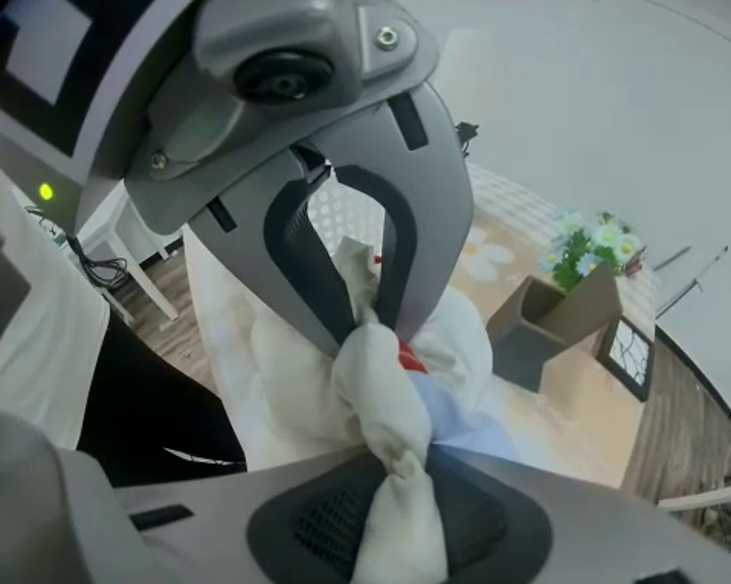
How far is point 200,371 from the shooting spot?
1.058 metres

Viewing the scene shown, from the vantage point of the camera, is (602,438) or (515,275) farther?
(515,275)

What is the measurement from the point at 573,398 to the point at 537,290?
154mm

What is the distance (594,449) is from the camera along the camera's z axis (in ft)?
0.484

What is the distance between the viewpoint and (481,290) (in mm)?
332

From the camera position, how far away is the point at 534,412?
19.5cm

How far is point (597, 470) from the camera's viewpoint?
0.129m

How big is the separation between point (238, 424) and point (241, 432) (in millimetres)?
10

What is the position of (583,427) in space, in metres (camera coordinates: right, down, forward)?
(0.257, 0.158, 0.169)

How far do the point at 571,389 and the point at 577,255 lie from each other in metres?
0.173

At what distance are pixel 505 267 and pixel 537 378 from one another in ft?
0.723

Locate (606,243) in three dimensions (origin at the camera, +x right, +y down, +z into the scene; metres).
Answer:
(0.245, -0.062, 0.162)

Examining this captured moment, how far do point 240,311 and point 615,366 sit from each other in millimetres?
568

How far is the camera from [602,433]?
156mm

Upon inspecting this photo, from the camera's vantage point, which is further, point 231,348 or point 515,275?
point 515,275

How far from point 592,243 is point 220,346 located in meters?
0.469

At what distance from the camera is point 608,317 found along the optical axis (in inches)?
4.54

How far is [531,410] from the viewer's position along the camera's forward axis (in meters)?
0.197

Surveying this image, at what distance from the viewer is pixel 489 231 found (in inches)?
17.82

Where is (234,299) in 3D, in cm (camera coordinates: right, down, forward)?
(-20.7, 0.8, 35.0)
